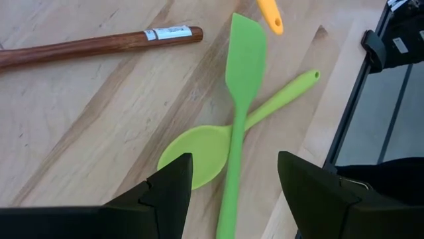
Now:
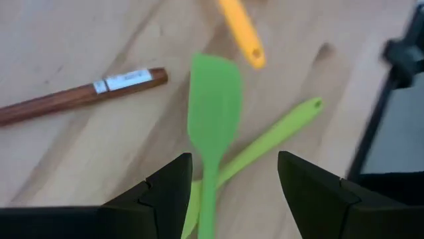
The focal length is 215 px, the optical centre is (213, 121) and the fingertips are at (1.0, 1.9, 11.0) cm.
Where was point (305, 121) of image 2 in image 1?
[308, 86]
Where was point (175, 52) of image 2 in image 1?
[208, 16]
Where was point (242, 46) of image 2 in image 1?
[266, 14]
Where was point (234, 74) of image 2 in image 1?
[263, 35]
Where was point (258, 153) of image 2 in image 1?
[272, 109]
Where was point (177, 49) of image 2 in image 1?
[209, 13]
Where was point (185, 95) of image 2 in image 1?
[215, 54]
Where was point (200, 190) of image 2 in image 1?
[230, 133]
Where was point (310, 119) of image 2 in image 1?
[311, 85]
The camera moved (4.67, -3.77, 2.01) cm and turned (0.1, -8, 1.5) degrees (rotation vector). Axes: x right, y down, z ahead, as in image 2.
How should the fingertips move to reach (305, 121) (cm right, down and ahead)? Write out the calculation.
In image 1: (308, 86)
Lens distortion: small
With the camera's turn undone = (308, 86) rotated by (-0.1, 8, -1.5) degrees = (345, 81)
Parallax in x = 345 - 305 = 40 px
Pixels from centre = 345 - 213 = 132 px
Depth = (focal length · move right - pixels from centre · move ahead) / parallax = (215 · 4.67 - 132 · 2.01) / 40 = (1004.05 - 265.32) / 40 = 738.73 / 40 = 18.5 cm
Right of the camera = (x - centre x) · depth / focal length = (305 - 213) · 18.5 / 215 = 7.9 cm
Down from the camera = (y - centre y) · depth / focal length = (121 - 121) · 18.5 / 215 = 0.0 cm
Offset = (right, down, depth) - fingertips = (7.9, 0.0, 18.5) - (1.0, 1.9, 11.0) = (6.9, -1.9, 7.5) cm
Between the fingers? no
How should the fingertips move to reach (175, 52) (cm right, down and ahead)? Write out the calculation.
In image 1: (208, 16)
Lens distortion: small
With the camera's turn undone = (208, 16) rotated by (-0.1, 8, -1.5) degrees = (235, 16)
Parallax in x = 235 - 175 = 60 px
Pixels from centre = 235 - 213 = 22 px
Depth = (focal length · move right - pixels from centre · move ahead) / parallax = (215 · 4.67 - 22 · 2.01) / 60 = (1004.05 - 44.22) / 60 = 959.83 / 60 = 16.0 cm
Right of the camera = (x - centre x) · depth / focal length = (175 - 213) · 16.0 / 215 = -2.8 cm
Down from the camera = (y - centre y) · depth / focal length = (52 - 121) · 16.0 / 215 = -5.1 cm
Offset = (right, down, depth) - fingertips = (-2.8, -5.1, 16.0) - (1.0, 1.9, 11.0) = (-3.8, -7.0, 5.0) cm
Between the fingers? no
